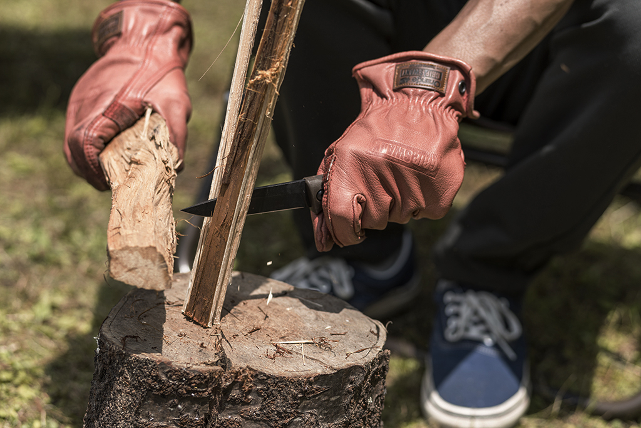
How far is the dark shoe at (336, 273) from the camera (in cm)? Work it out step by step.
Edge pixels: (270, 276), (412, 239)
Physical size across the line of sight ≈ 15.8 cm
Apparent size = √((412 - 270)² + (276 - 239)²) = 147 px
Focal length ≈ 1510 px
Depth = focal length × physical size / apparent size = 1510 × 15.8 / 147 = 162.3 cm
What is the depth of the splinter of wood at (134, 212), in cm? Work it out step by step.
Edge pixels: (152, 113), (152, 289)
Physical size across the line of sight ≈ 14.6 cm
Apparent size = 289 - 113 = 176 px
Depth = focal length × physical size / apparent size = 1510 × 14.6 / 176 = 125.3 cm
